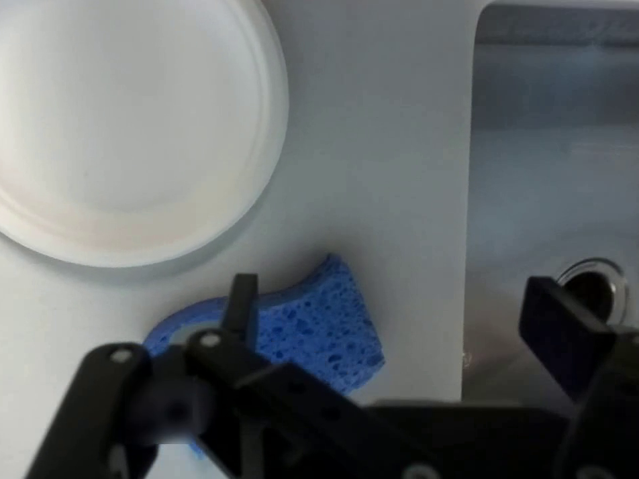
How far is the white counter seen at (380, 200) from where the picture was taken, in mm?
271 mm.

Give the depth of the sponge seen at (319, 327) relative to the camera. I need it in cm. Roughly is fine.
25 cm.

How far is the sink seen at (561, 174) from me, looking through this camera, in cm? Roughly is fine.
53 cm.

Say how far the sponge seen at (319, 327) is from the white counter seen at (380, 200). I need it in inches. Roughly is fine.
3 in.

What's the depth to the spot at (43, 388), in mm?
237 mm.

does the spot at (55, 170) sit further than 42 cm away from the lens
No.

